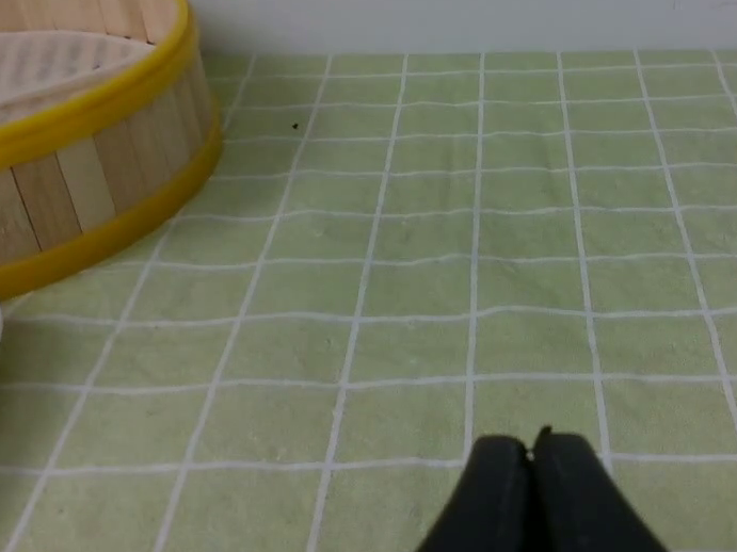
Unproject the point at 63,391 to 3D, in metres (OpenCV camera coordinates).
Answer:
(-0.110, 0.042, 0.373)

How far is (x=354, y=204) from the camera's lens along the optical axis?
1.516 feet

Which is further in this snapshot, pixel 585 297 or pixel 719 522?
pixel 585 297

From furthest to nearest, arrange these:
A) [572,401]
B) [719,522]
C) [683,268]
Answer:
[683,268]
[572,401]
[719,522]

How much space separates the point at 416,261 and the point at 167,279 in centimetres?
10.4

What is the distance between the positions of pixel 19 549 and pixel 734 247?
29.2 centimetres

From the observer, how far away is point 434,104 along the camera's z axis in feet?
1.778

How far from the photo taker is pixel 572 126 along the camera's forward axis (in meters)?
0.506

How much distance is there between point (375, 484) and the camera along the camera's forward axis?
31.6 cm

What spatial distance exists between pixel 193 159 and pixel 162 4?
10.0 cm

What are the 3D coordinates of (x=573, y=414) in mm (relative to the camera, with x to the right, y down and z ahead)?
(71, 48, 332)

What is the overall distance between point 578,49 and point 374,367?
30.6 centimetres

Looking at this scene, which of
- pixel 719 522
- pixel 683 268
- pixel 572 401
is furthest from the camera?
pixel 683 268

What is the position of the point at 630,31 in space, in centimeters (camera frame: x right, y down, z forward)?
(15.8, -14.9, 57.1)

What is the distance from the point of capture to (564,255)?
41.0 centimetres

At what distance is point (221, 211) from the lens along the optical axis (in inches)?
18.41

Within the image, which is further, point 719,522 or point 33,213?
point 33,213

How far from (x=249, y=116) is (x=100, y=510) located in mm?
279

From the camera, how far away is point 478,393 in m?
0.345

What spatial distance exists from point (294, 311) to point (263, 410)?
0.184ft

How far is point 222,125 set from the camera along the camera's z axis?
1.781 ft

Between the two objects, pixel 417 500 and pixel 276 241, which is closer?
pixel 417 500

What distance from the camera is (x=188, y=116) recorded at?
47.2cm
